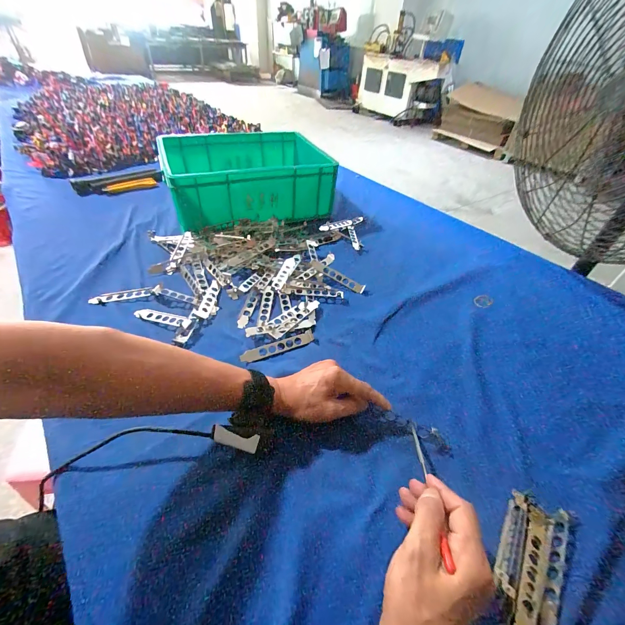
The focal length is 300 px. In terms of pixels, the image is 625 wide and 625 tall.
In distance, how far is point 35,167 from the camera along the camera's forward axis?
960 mm

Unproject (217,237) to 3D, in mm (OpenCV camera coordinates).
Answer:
(-212, -168, 663)

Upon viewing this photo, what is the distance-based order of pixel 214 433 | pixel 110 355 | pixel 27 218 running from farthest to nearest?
pixel 27 218 > pixel 214 433 > pixel 110 355

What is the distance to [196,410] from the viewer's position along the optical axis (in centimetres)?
32.9

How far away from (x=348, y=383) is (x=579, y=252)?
2.107ft

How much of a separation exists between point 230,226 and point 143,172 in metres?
0.457

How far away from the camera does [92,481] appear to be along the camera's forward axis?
13.36 inches

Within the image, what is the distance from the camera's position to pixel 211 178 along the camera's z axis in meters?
0.643

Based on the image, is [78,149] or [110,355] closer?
[110,355]

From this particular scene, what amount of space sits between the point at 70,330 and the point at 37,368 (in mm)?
39

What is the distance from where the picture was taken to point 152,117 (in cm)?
142.9

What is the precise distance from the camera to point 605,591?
287mm

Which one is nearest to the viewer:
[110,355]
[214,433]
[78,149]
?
[110,355]

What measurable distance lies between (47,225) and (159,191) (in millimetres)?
288

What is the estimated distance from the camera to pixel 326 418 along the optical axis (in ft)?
1.177

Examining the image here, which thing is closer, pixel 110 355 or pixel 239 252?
pixel 110 355

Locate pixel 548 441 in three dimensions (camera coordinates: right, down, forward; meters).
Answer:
(0.313, 0.171, 0.393)

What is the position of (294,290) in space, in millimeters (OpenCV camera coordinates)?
(-36, -44, 588)

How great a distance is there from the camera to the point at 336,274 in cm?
61.8

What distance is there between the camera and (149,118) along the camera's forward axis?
1.395 m

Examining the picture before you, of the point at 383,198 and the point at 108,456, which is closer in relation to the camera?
the point at 108,456

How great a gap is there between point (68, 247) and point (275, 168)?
1.667 ft

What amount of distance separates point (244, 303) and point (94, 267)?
1.149ft
